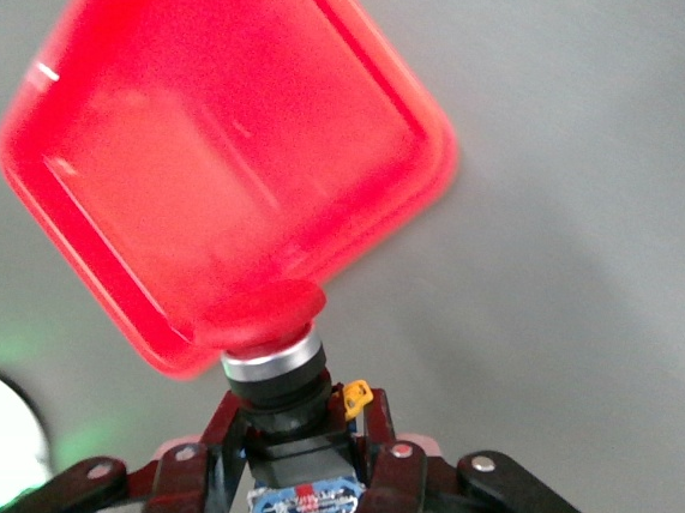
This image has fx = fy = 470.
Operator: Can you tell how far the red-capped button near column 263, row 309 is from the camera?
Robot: 13 cm.
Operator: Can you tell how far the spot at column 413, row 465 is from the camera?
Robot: 11 cm.
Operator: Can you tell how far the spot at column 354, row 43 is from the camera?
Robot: 30 cm.
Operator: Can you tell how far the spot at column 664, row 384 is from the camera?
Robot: 30 cm.
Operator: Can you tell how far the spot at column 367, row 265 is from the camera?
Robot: 35 cm.
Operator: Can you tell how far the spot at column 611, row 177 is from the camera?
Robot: 28 cm.
